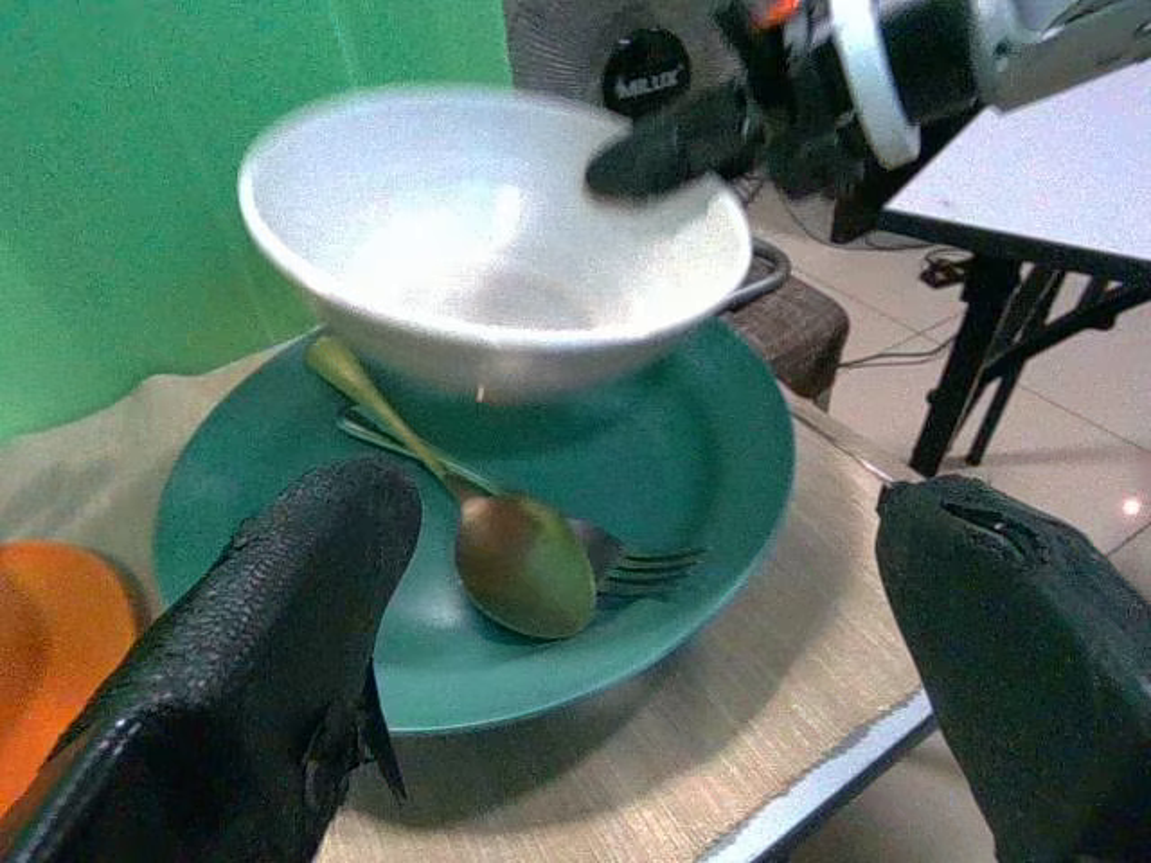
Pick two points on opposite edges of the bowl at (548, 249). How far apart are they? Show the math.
Actual span ~ 16.1 cm
Edge pixels: (246, 221), (747, 269)
Apparent span = sqrt((747 - 246)**2 + (269 - 221)**2) = 503 px
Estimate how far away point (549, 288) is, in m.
0.314
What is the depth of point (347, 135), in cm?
28.1
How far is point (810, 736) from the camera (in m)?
0.204
